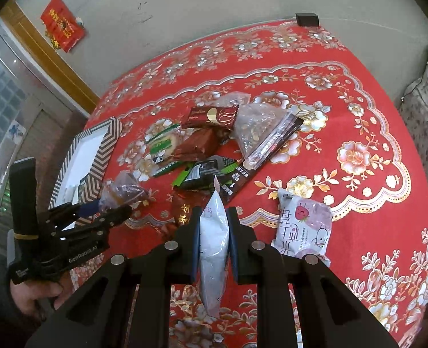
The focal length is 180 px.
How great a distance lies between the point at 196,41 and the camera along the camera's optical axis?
46.9 cm

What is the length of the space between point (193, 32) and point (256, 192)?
0.589 m

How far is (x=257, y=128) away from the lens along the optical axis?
0.193m

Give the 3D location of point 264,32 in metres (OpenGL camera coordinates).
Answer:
(0.144, 0.395, -0.359)

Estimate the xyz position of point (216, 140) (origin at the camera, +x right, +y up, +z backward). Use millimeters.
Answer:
(4, 43, -223)

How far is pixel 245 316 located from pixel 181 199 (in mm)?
144

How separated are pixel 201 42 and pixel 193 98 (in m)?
0.305

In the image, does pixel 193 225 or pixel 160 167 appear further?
pixel 160 167

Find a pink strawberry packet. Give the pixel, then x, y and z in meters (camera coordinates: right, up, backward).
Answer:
[303,225], at (0.082, -0.048, -0.141)

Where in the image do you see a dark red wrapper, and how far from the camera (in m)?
(211, 116), 0.212 m

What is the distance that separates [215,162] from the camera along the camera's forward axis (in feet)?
0.614

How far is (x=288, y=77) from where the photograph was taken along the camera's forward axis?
25.0 cm

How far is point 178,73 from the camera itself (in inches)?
15.12

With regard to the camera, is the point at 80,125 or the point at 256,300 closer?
the point at 256,300

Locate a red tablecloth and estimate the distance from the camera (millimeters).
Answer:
(357,104), 181 millimeters

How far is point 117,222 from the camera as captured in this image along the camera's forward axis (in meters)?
0.178

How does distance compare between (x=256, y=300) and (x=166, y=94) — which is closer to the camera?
(x=256, y=300)

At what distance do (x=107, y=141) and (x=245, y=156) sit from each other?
0.291m

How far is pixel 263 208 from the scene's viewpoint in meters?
0.182

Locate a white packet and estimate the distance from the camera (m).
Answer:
(212, 241), 0.091 m

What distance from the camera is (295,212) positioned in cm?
14.8
